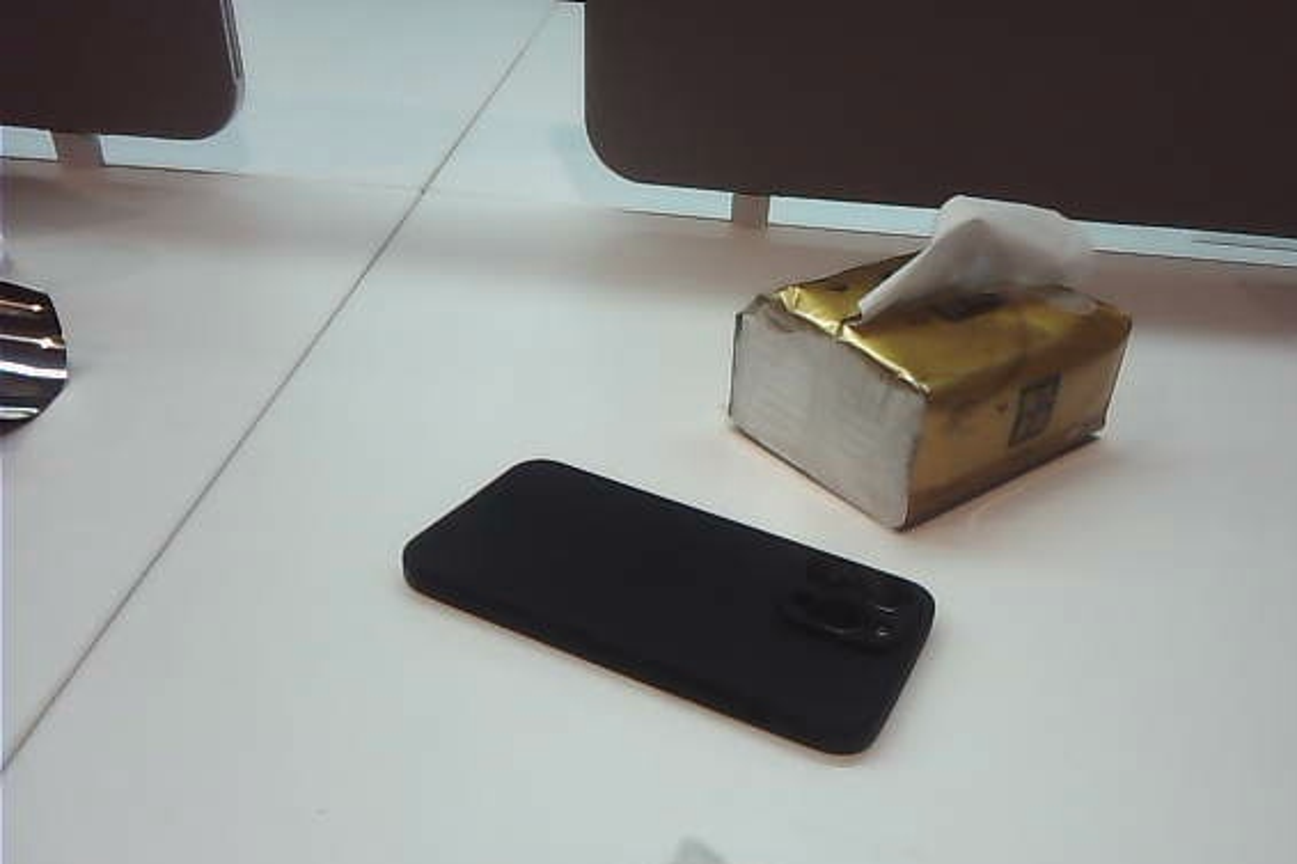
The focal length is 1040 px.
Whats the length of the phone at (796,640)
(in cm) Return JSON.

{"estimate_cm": 16.1}

